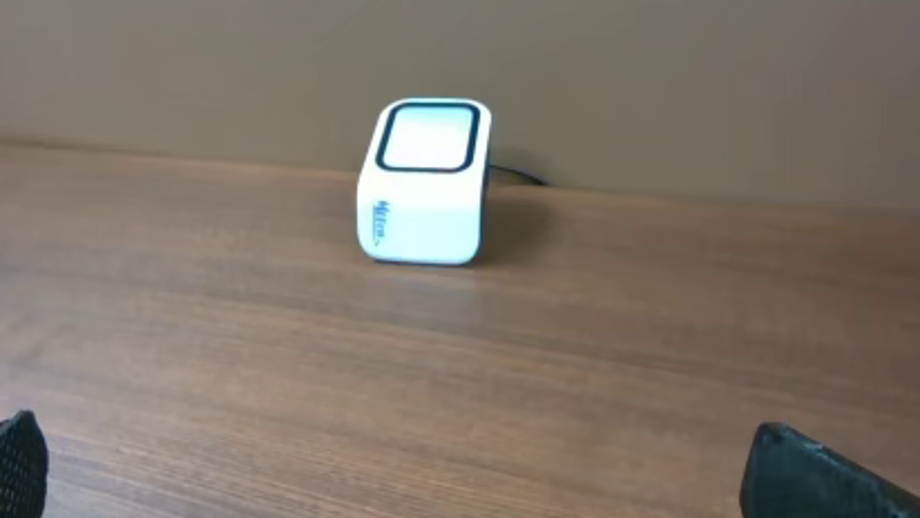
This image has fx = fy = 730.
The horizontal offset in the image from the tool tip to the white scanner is 19 millimeters to the right.
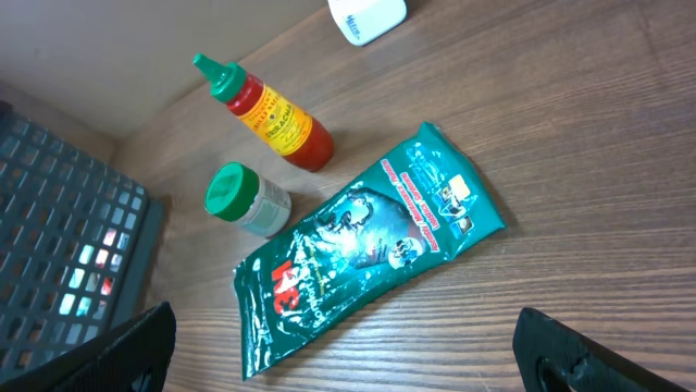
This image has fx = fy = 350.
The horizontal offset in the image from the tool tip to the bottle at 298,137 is 53 millimeters to the left.
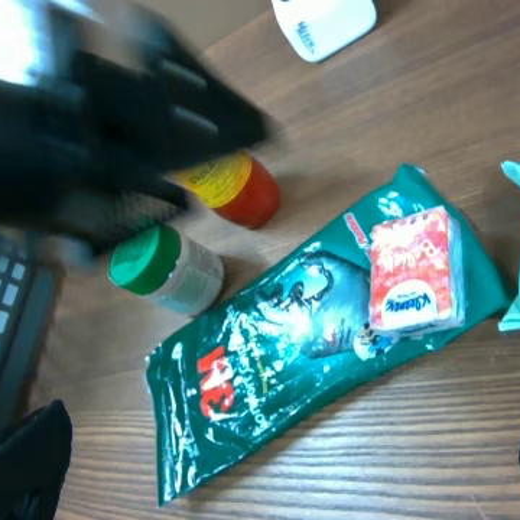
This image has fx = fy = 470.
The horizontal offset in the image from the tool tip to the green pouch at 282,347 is 11 millimeters to the left.
